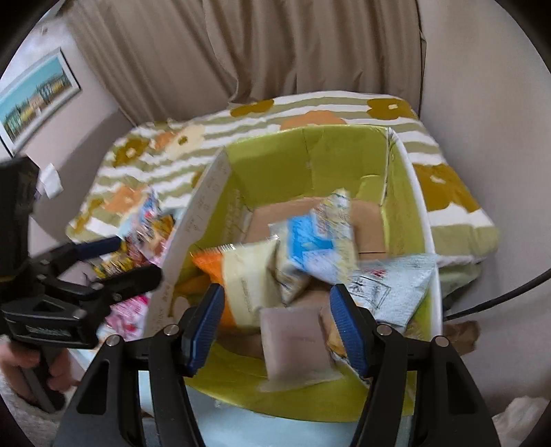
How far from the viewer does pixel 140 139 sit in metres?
1.147

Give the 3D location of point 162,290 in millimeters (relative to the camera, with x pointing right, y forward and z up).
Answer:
(-122, 195, -60)

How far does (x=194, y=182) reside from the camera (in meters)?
0.776

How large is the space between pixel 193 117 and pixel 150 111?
381 millimetres

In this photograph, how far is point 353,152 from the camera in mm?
274

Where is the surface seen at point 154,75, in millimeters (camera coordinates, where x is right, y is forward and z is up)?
(-898, 1017, 1171)

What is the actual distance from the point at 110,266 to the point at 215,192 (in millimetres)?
291

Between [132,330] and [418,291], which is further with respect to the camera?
[132,330]

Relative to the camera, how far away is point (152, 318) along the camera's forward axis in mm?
176

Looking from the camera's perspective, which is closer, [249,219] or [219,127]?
[249,219]

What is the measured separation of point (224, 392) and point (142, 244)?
304 mm

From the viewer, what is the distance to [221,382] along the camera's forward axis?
145mm

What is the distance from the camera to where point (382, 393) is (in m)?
0.044

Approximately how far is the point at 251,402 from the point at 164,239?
0.312m

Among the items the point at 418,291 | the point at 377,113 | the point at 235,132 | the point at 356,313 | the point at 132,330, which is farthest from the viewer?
the point at 235,132

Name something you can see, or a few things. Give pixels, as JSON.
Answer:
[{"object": "pale pink packet", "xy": [293, 344]}]

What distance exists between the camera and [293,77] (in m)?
1.047

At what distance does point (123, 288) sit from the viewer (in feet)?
0.308
